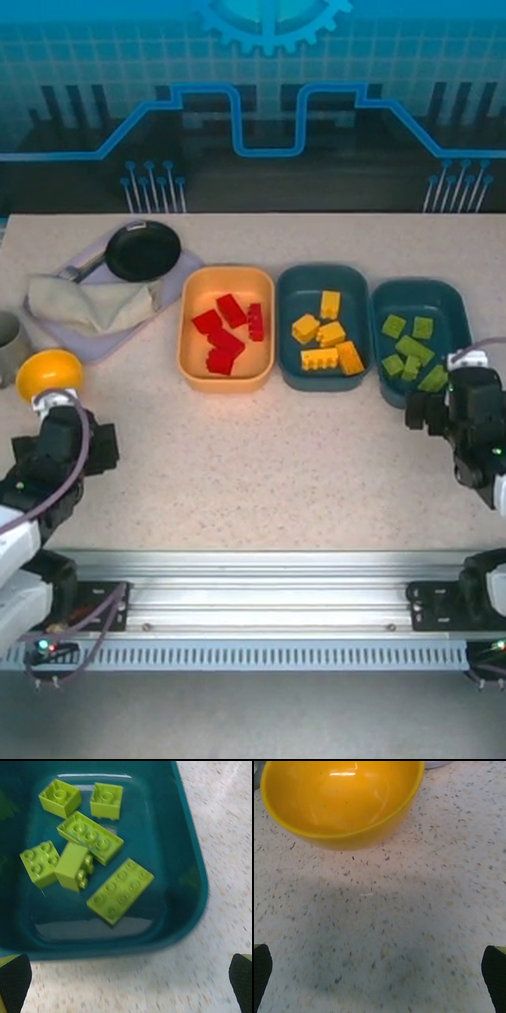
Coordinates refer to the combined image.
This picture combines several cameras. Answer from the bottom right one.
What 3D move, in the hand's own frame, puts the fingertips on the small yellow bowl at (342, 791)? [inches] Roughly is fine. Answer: Left by 1 inch; up by 2 inches; forward by 5 inches.
